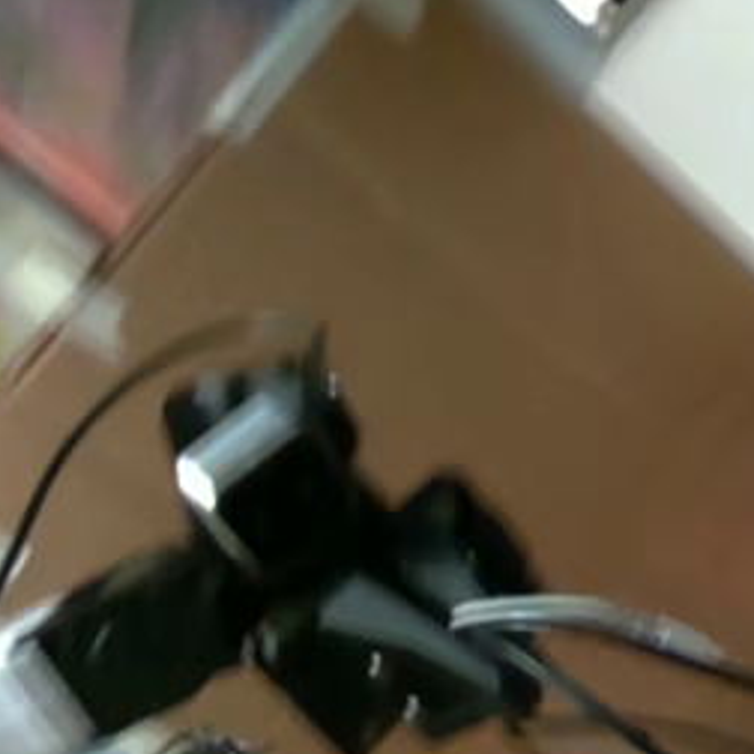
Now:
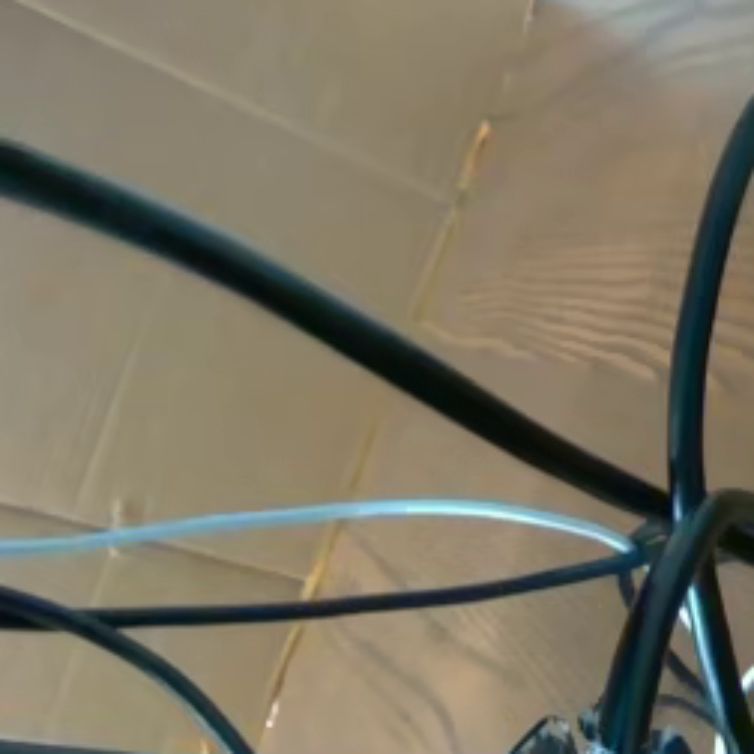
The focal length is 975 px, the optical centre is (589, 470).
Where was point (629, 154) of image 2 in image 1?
out of view
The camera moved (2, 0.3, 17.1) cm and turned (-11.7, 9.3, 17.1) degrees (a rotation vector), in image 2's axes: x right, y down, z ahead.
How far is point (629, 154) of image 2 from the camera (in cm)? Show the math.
Same point in image 1: out of view, so can't triangulate
Estimated depth ≈ 63.7 cm
